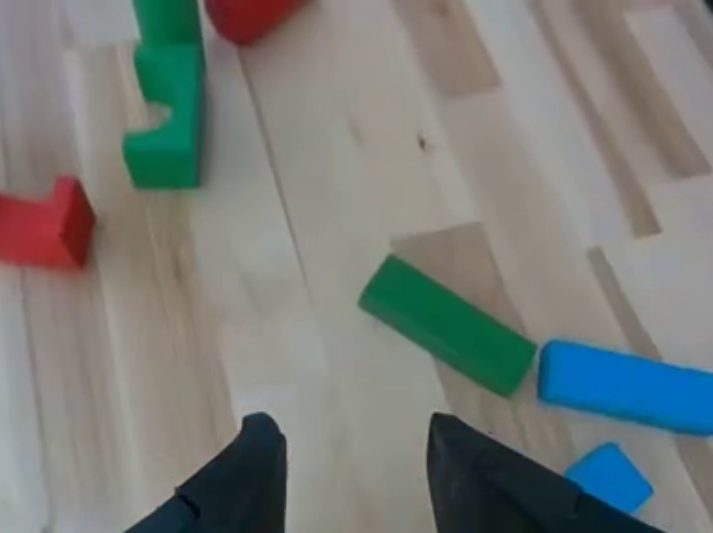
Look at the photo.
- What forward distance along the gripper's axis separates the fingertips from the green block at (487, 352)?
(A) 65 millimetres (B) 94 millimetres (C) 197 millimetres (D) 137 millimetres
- (D)
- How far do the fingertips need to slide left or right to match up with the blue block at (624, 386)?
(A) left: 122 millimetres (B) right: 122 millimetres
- (B)
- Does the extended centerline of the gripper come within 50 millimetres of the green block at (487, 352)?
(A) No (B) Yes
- (A)
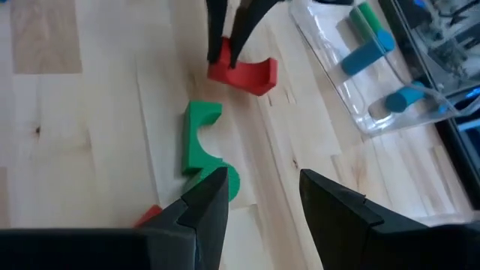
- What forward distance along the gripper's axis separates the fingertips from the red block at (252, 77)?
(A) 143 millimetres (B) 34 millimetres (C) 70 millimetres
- (A)
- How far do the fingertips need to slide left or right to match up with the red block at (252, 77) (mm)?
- Left: 4 millimetres.
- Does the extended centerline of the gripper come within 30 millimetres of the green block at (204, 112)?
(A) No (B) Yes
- (A)
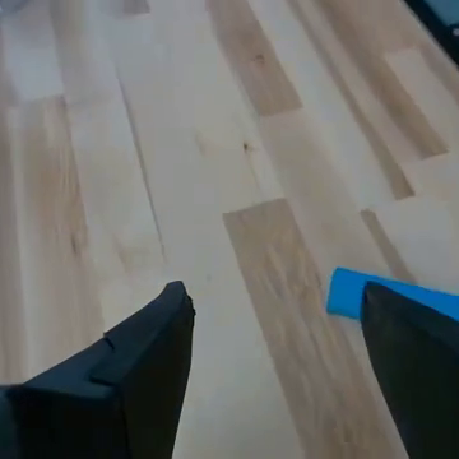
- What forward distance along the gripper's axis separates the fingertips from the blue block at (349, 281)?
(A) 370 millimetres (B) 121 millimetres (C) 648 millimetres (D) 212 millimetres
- (B)
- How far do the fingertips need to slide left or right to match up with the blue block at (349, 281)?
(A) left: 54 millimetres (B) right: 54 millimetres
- (B)
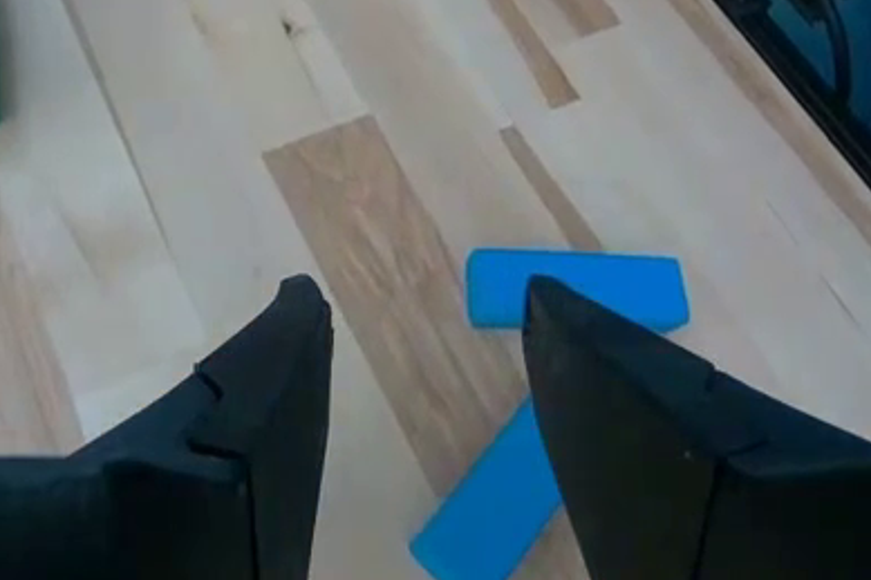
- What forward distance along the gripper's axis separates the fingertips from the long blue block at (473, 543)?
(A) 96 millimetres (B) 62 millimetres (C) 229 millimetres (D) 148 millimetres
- (B)
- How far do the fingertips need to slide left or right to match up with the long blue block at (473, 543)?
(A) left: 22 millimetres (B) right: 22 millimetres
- (B)
